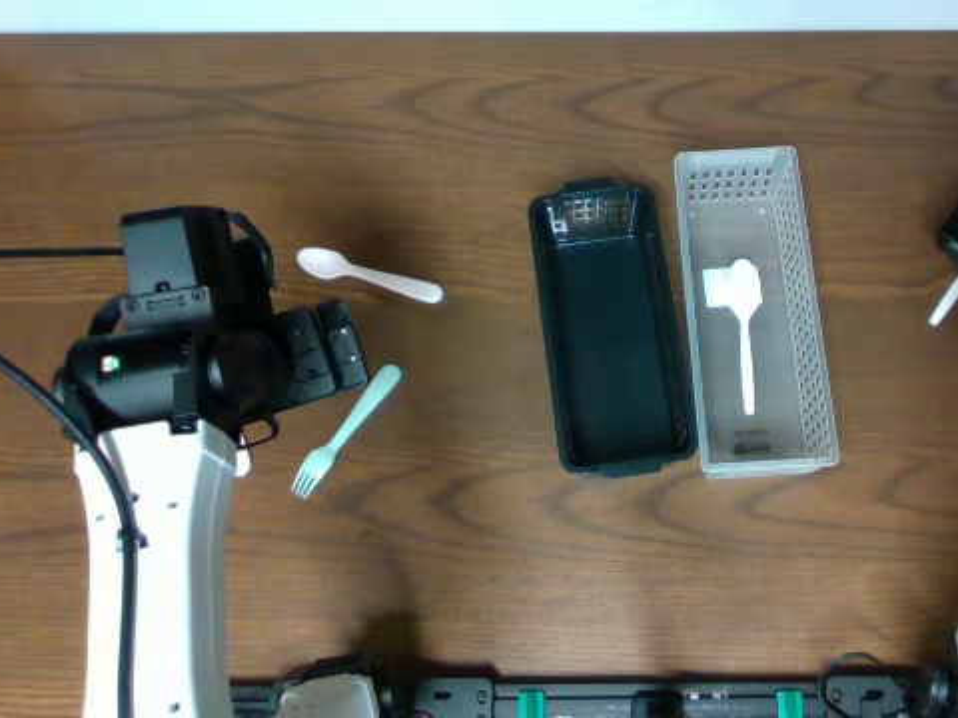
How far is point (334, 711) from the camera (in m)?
0.624
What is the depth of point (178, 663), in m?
0.405
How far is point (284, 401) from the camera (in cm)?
64.0
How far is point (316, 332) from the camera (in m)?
0.640
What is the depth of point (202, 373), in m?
0.460
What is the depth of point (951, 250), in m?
0.904
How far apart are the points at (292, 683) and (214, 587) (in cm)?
28.1
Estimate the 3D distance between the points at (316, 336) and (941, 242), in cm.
60.5
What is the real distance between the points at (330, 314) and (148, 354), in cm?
21.1
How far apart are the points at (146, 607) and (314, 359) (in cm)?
25.4
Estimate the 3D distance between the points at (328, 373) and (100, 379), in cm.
19.5
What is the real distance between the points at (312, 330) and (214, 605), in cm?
24.1
